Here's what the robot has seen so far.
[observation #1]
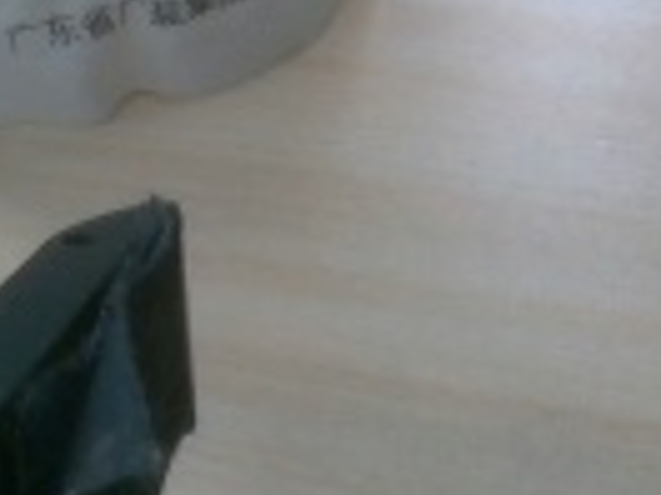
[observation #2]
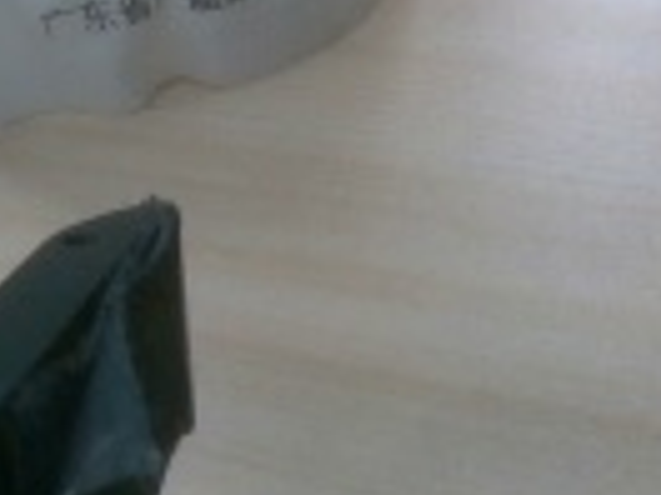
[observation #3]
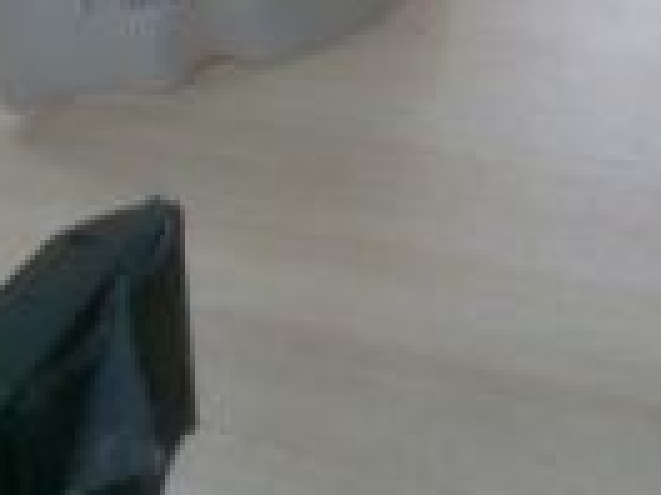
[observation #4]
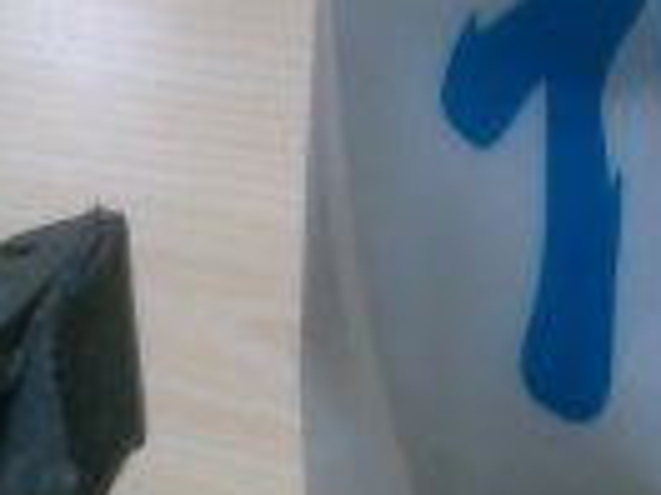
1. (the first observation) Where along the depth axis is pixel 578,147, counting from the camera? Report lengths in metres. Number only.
0.168
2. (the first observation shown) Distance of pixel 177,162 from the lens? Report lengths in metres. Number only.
0.177
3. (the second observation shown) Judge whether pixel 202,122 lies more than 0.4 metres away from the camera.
No
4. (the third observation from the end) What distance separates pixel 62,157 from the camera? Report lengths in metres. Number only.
0.176
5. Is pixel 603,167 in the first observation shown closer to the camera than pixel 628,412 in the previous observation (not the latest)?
No
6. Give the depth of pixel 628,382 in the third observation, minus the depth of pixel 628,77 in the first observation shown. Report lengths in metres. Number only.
-0.057
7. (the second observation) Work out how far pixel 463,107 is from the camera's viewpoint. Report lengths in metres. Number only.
0.171
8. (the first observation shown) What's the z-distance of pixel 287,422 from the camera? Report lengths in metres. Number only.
0.135
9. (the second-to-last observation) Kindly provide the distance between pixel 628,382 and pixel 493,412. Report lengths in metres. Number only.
0.016
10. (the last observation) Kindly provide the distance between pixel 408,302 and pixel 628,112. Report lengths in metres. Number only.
0.018
